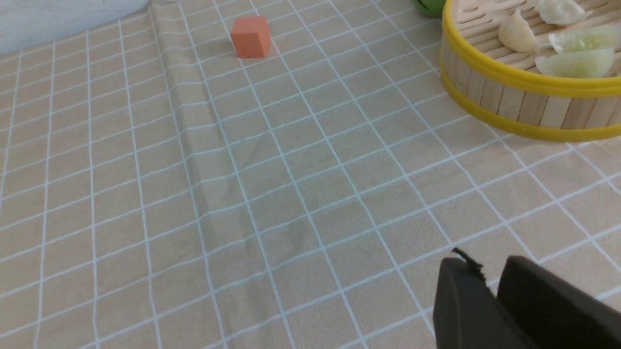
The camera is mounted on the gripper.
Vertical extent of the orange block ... 4.1 cm
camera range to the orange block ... 52.1 cm
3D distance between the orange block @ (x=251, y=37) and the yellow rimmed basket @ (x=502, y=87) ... 29.0 cm
